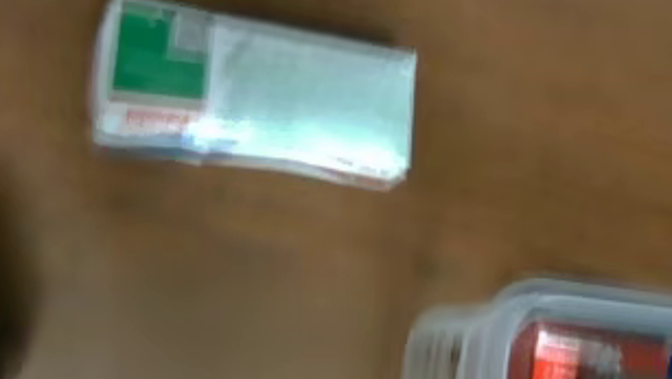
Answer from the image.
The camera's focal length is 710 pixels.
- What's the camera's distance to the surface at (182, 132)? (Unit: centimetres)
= 26.1
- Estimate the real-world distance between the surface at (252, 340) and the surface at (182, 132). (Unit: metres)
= 0.088
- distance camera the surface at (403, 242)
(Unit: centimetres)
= 31.2
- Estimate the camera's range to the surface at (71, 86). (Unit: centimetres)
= 28.3
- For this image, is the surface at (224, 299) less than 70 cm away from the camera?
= Yes.
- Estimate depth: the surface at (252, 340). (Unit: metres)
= 0.287
